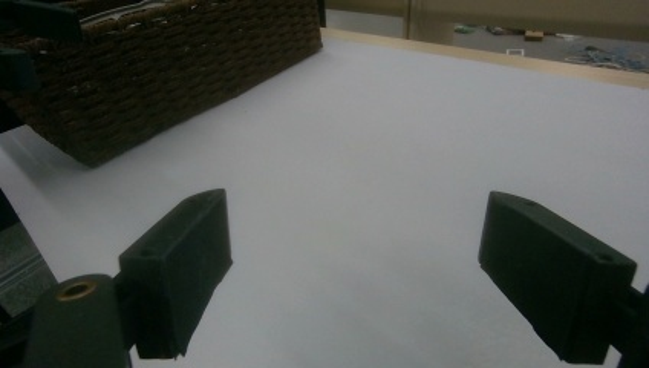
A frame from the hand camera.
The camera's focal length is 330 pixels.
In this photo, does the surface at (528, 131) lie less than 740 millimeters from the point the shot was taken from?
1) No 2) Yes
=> 2
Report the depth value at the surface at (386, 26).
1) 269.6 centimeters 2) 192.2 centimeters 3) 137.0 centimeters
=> 2
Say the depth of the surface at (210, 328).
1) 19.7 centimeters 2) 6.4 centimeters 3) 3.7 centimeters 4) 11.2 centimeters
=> 1
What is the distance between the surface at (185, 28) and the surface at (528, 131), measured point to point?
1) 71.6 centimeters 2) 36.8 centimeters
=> 2
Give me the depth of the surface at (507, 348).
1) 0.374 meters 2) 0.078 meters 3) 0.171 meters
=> 3
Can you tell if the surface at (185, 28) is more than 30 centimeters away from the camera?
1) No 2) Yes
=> 2
